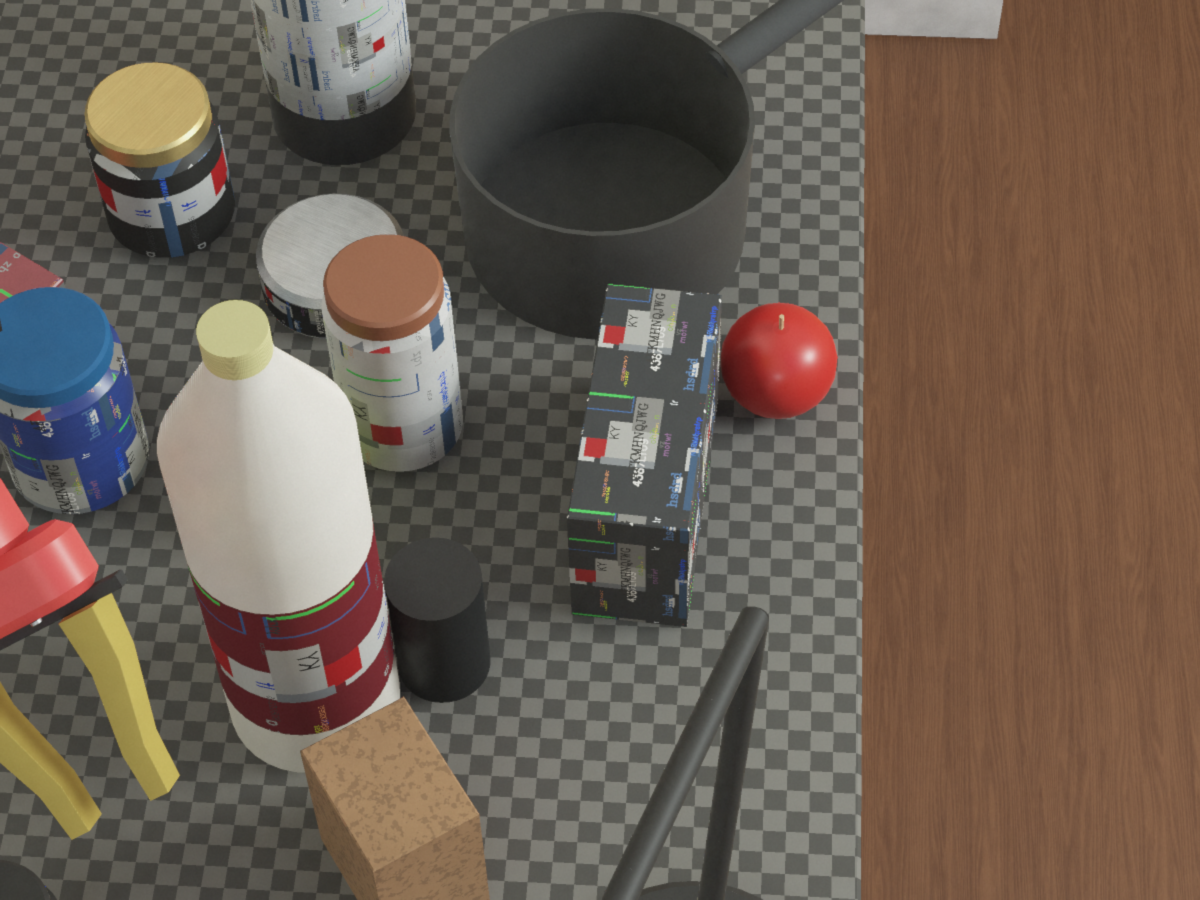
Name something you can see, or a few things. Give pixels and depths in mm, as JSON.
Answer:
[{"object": "bottle", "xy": [277, 538], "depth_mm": 1094}, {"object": "pot", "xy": [609, 157], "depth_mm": 1499}]

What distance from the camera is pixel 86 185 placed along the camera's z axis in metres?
1.50

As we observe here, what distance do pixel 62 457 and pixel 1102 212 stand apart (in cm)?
147.7

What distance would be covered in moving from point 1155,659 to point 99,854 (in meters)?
1.24

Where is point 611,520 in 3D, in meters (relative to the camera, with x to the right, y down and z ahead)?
(0.006, 0.035, 1.243)

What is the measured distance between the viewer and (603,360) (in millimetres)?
1300

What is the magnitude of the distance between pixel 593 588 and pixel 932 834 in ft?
3.06

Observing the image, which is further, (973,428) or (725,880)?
(973,428)

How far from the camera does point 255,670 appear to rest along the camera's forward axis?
3.906 ft

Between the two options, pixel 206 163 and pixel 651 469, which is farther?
pixel 206 163

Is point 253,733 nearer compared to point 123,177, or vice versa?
point 253,733

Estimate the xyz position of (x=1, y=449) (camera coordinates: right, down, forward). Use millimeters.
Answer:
(-319, 0, 1339)

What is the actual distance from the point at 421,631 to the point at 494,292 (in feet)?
0.89

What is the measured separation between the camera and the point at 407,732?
3.859ft

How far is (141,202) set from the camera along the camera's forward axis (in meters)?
1.42

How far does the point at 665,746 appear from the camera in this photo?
1276 mm

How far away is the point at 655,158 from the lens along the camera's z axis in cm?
149.8

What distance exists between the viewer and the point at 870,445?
7.803ft
